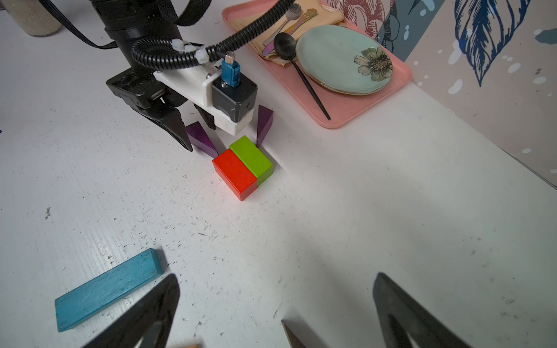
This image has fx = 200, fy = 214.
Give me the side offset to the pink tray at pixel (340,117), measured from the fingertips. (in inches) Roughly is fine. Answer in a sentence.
To line the gripper up with the pink tray at pixel (340,117), it needs to move 4 inches to the right.
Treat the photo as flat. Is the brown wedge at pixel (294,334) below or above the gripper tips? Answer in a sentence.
The brown wedge at pixel (294,334) appears below the gripper tips in the photo.
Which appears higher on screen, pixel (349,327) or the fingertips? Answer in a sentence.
In the shot, the fingertips appear higher than pixel (349,327).
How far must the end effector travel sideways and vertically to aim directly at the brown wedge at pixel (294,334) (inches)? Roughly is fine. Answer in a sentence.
You point straight at the brown wedge at pixel (294,334) after moving 1 inch to the right and 6 inches down.
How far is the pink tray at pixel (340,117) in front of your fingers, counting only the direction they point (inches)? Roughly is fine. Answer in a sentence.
Counting only the direction the gripper points, the pink tray at pixel (340,117) is ahead of the jaw tips by 11 inches.
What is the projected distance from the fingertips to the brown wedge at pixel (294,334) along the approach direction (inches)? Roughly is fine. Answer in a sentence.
Ignoring sideways offset, the brown wedge at pixel (294,334) is ahead of the fingertips along the approach axis by 2 inches.
